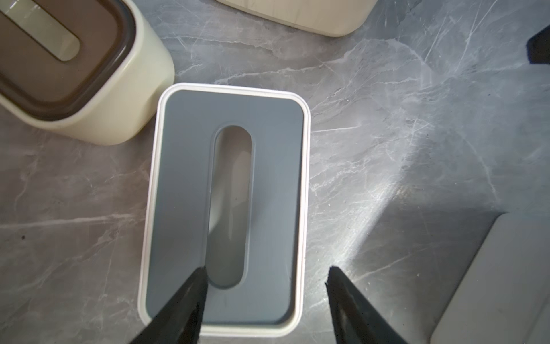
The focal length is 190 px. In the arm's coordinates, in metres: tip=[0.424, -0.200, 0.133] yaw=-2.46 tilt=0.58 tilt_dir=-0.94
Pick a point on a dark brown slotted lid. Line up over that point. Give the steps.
Dark brown slotted lid: pixel (50, 86)
Where the gripper would land: (267, 246)
Gap right in the image: about -0.160 m
Gap up in the image: about 0.113 m
Image right, in the arm's axes = (cos(yaw), sin(yaw)) = (cos(-2.46), sin(-2.46)) = (-0.777, -0.630)
Image up, in the arm's axes = (-sin(yaw), cos(yaw)) = (0.630, -0.777)
Move = gap right * image right + gap up * image up = -0.160 * (-0.777, -0.630) + 0.113 * (0.630, -0.777) = (0.196, 0.013) m
New position = tip + move = (0.424, -0.200) + (0.196, 0.013) = (0.620, -0.187) m
Length of the move = sqrt(0.196^2 + 0.013^2) = 0.196 m
Already lined up (within 0.02 m)? 0.196 >= 0.02, so no
